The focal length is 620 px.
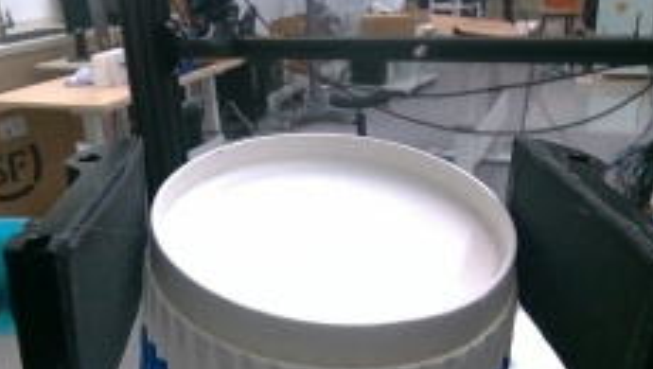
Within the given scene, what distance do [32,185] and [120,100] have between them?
0.757 metres

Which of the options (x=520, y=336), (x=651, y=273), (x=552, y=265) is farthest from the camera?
(x=520, y=336)

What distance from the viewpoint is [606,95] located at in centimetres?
372.9

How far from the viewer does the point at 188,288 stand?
0.080 meters

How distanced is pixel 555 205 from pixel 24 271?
0.238ft

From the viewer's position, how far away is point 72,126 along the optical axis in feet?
8.314

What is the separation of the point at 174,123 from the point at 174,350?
1.315 m

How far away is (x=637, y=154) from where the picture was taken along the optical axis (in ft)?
9.662

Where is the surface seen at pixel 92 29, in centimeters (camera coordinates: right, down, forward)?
(-110.3, -72.9, 280.2)

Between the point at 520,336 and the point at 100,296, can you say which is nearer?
the point at 100,296

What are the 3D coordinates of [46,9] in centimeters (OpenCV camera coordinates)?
(-156.9, -98.0, 331.1)

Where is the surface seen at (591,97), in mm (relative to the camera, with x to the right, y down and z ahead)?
(1536, -506, 3723)

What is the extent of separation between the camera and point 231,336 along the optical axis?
0.078 metres

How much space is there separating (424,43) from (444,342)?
1036 mm

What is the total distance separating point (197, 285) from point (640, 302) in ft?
0.173

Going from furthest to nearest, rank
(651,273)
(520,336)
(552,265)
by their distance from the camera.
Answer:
1. (520,336)
2. (552,265)
3. (651,273)

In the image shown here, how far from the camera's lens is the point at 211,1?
3.799 feet

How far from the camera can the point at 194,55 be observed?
1265 millimetres

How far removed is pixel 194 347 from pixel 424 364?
30 mm

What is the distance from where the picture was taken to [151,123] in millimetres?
1332

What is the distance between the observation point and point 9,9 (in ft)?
10.213
